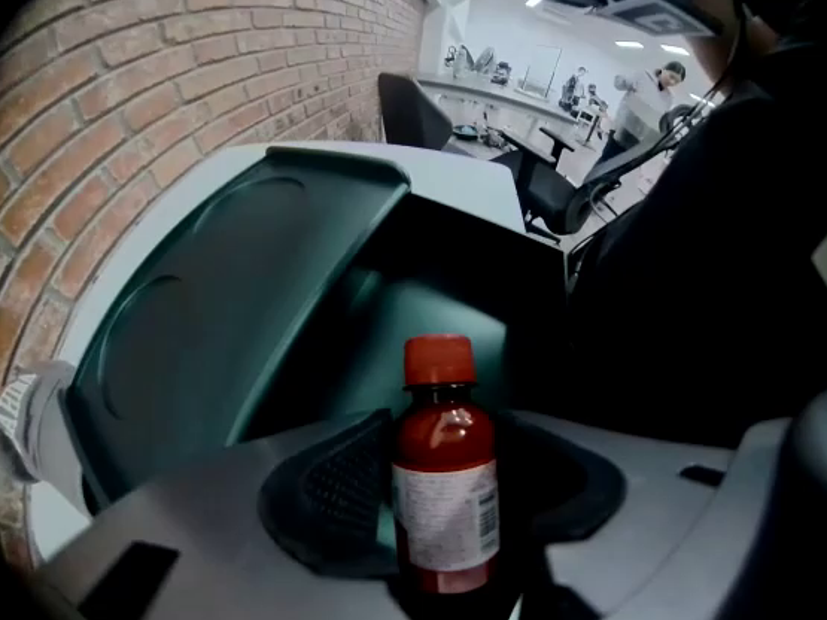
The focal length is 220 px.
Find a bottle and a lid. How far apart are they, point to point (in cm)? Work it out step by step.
Bottle: pixel (443, 464), depth ≈ 6.9 cm
Lid: pixel (443, 358), depth ≈ 8.4 cm
Difference across the image ≈ 3.6 cm
Depth difference = 8.4 − 6.9 = 1.5 cm
Straight-line distance = √(difference across the image² + depth difference²) = √(3.6² + 1.5²) = 3.9 cm
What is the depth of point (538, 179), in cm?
93.8
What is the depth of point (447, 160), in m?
0.323
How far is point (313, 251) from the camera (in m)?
0.107
